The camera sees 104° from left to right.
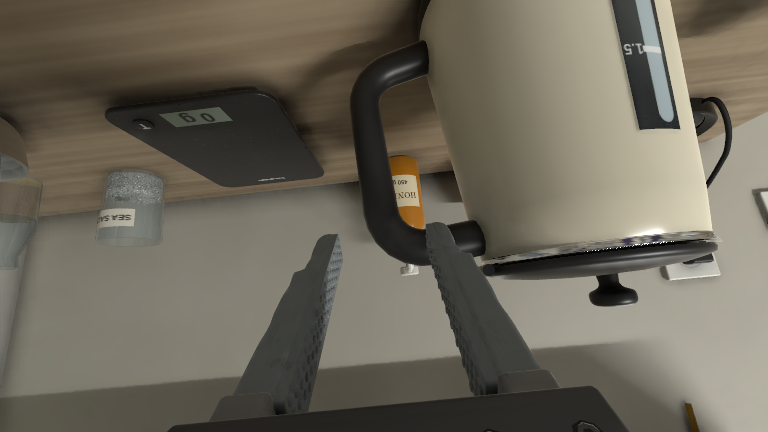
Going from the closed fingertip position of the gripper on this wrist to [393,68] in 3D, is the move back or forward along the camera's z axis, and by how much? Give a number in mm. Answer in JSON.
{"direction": "forward", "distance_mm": 53}

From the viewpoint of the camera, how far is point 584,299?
511 millimetres

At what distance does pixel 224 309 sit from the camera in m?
0.542

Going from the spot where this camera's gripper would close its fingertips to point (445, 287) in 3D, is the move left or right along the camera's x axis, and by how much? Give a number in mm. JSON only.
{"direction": "right", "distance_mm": 24}

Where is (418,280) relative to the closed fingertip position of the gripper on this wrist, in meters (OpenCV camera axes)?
(0.061, 0.099, 0.367)

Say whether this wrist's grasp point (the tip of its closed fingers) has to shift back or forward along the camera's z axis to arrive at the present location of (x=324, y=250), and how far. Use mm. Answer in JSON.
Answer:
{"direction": "back", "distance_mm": 22}

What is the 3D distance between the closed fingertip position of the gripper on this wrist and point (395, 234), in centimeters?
2.3

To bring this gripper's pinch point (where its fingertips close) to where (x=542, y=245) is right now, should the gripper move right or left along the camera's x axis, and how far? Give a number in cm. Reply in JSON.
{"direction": "right", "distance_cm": 8.0}

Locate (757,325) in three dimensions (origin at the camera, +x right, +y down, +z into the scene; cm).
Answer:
(59.7, 17.5, 48.7)

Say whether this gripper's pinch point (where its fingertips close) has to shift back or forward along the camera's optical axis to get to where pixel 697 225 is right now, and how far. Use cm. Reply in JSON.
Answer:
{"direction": "back", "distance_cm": 2.9}

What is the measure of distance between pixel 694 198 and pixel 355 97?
195 millimetres

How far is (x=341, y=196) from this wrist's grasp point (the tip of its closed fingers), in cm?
42.2

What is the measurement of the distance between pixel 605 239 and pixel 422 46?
6.78 inches

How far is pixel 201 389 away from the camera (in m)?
0.513

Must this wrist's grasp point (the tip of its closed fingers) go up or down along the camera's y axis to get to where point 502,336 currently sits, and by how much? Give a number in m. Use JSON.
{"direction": "down", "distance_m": 0.018}

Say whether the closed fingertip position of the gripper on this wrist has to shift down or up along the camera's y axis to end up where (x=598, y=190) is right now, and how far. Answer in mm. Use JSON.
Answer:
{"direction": "up", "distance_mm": 26}

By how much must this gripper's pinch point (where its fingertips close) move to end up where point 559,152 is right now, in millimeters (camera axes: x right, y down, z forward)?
(85, -45, -20)

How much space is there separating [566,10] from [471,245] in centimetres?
13.0

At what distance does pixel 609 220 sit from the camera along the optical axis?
138 millimetres

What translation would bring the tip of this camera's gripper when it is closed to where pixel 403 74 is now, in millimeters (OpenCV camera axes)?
(15, -119, 57)
